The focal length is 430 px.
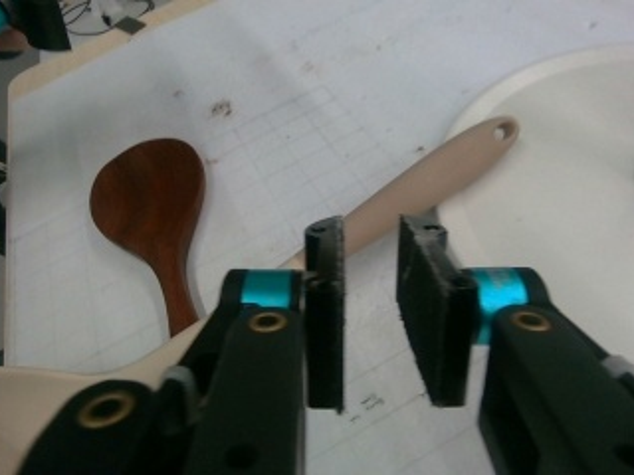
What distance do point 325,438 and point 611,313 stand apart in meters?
0.123

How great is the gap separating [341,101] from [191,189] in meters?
0.117

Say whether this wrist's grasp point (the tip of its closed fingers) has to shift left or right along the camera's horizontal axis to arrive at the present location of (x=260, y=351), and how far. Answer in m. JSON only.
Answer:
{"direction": "left", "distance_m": 0.020}

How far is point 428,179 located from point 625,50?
6.14 inches

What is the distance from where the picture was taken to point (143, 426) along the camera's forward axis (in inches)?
2.07

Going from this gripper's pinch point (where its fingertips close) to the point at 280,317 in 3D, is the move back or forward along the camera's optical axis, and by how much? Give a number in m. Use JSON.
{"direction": "back", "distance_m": 0.041}

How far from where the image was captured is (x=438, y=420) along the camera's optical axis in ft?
0.553

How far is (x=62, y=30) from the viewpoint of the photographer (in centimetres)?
17.5

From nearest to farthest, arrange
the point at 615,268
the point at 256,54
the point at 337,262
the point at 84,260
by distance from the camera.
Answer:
the point at 337,262 → the point at 615,268 → the point at 84,260 → the point at 256,54

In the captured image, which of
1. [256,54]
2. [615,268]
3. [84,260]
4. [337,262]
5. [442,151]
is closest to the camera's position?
[337,262]

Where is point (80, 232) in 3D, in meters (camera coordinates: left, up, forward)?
(0.153, 0.003, 0.282)

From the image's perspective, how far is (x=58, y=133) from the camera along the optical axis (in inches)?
14.15

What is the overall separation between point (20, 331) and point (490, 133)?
275 mm

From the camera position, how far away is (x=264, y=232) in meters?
0.245

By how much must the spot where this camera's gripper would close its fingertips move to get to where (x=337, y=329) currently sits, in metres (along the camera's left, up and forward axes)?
(0.008, -0.011, -0.033)

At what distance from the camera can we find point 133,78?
383 millimetres

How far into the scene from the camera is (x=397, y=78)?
0.296 meters

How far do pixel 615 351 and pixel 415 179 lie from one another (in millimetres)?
105

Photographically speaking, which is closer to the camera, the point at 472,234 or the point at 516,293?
the point at 516,293

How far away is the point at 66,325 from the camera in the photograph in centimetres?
24.1

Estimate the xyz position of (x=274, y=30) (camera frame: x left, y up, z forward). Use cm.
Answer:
(3.7, 18.0, 37.4)

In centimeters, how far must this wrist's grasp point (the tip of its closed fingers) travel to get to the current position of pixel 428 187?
10.1

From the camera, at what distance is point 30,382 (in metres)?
0.180

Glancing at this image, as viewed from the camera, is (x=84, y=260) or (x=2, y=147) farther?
(x=2, y=147)

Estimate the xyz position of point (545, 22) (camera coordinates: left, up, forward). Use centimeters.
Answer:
(-15.9, 14.9, 29.2)

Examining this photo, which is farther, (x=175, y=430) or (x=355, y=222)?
(x=355, y=222)

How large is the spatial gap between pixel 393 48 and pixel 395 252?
0.591 feet
